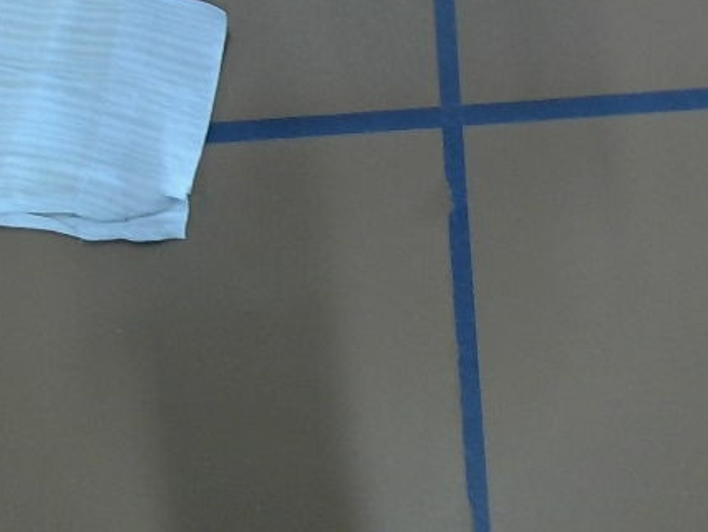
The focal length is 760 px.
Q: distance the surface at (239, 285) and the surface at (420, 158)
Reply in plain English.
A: Roughly 4 in in a straight line.
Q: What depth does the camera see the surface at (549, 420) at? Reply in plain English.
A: The surface at (549, 420) sits about 14 in away.
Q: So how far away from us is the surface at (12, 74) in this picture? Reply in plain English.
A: Somewhere near 15 in.
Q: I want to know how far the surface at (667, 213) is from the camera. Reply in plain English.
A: Roughly 14 in from the viewpoint.
